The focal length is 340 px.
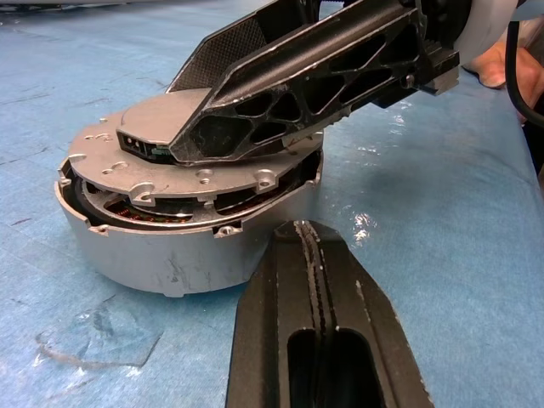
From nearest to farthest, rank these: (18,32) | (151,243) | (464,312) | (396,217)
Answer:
(151,243) → (464,312) → (396,217) → (18,32)

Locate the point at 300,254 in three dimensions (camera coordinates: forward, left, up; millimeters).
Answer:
(81, -7, -11)

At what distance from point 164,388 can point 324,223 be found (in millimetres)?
86

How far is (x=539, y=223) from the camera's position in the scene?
0.153 m

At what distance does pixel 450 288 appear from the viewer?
0.389ft

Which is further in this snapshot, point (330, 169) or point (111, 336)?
point (330, 169)

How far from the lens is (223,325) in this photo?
10.2 cm

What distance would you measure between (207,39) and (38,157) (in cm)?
11.6

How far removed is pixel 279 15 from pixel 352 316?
122mm

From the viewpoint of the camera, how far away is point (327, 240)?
0.087 m

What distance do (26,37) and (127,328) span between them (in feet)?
1.440

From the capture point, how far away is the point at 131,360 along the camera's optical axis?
0.092 meters

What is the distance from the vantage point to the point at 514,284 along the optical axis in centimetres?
12.2

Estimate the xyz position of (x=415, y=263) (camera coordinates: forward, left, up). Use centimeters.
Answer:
(12.7, -5.5, -2.1)

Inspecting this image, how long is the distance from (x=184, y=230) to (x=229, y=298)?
0.034m

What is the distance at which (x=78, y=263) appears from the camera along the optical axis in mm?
118

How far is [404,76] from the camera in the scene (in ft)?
0.316

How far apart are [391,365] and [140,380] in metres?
0.067

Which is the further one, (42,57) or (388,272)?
(42,57)

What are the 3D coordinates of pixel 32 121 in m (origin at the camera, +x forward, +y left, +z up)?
(0.213, 0.153, 0.056)

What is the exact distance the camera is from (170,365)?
0.092 meters

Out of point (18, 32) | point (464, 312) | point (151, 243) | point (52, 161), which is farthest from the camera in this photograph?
point (18, 32)

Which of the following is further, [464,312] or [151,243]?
[464,312]
